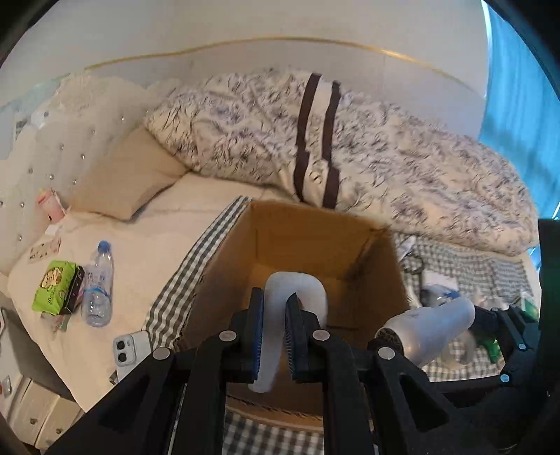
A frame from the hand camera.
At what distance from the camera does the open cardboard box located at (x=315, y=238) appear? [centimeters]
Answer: 34.1
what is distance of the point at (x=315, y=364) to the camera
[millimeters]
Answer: 67
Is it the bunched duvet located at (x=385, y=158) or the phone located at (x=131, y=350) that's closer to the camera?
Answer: phone
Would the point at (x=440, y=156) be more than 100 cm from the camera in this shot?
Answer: no
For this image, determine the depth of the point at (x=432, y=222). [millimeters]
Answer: 456
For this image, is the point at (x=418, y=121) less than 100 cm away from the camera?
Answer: yes
